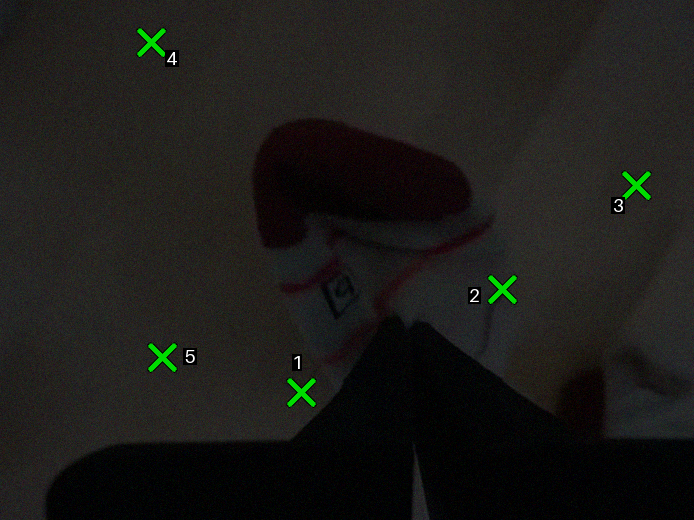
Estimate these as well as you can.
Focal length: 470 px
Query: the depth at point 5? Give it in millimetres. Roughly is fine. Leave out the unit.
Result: 178
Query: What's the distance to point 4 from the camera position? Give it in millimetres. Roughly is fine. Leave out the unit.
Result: 180
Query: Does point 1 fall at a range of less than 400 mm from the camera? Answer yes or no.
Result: Yes
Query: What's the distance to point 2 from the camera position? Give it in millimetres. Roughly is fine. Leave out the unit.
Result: 192
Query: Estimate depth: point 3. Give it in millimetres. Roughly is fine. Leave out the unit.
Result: 201
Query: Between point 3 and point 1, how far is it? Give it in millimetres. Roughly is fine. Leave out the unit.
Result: 170
